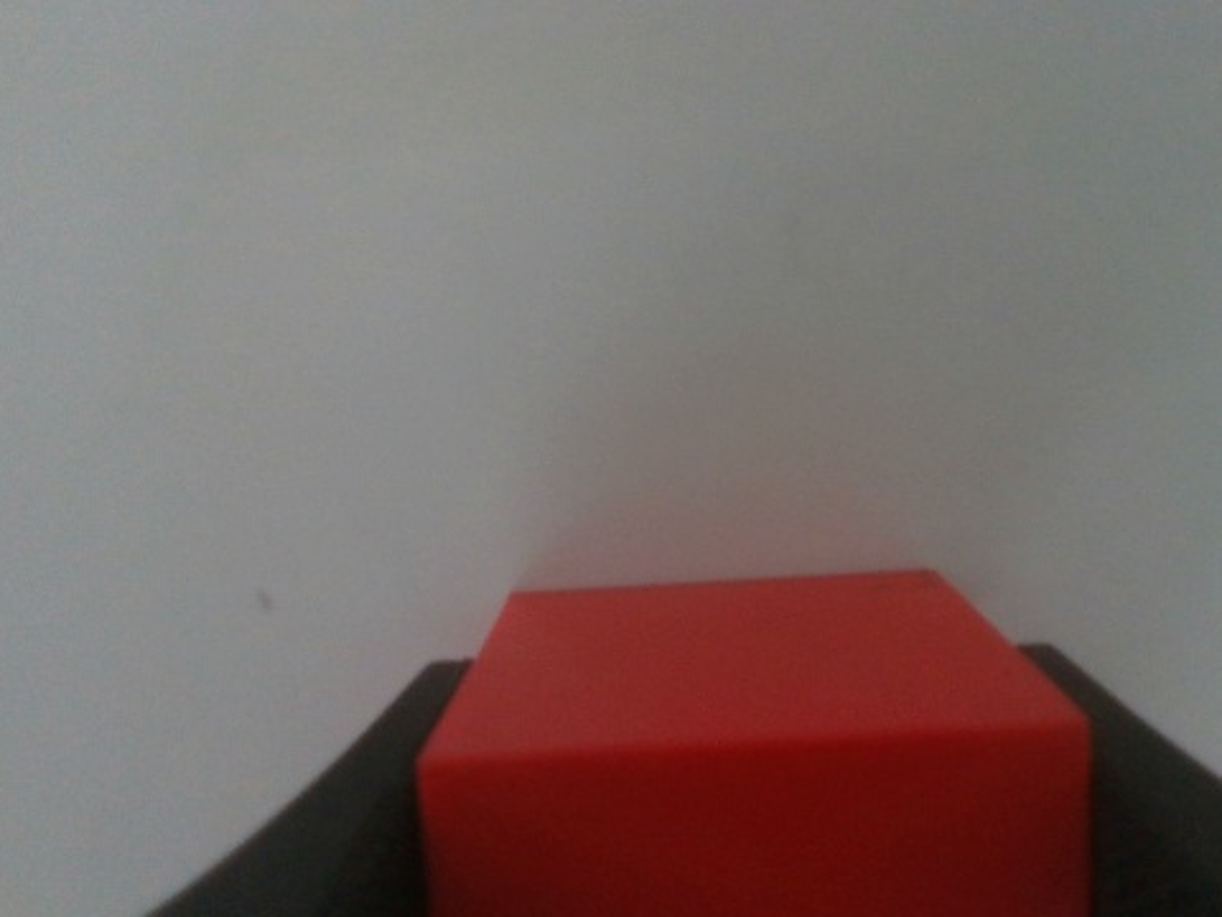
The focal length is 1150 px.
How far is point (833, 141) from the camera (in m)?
0.14
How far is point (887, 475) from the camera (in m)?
0.15
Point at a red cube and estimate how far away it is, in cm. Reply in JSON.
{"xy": [770, 747], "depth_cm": 9.1}
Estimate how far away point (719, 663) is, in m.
0.11
